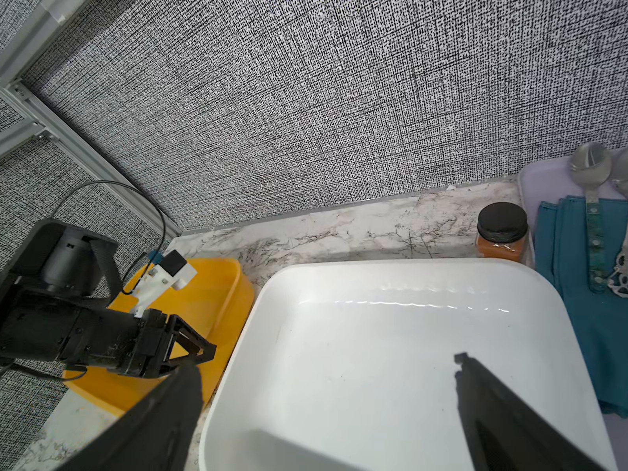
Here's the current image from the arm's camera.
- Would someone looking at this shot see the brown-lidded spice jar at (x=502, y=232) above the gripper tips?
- Yes.
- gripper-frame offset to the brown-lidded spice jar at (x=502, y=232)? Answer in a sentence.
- Shift 6.8 in to the right, 1.3 in down and 6.7 in forward.
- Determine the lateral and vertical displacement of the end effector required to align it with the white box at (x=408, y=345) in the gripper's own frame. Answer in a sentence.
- The gripper should go 4.0 in to the right and 7.3 in down.
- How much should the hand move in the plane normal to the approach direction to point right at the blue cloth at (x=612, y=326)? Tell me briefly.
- It's 10.7 in to the right and 4.0 in down.
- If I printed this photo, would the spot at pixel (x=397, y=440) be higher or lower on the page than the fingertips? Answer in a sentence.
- In the photo, the spot at pixel (x=397, y=440) appears lower than the fingertips.
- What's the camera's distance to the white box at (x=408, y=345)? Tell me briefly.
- I'd say 13.2 in.
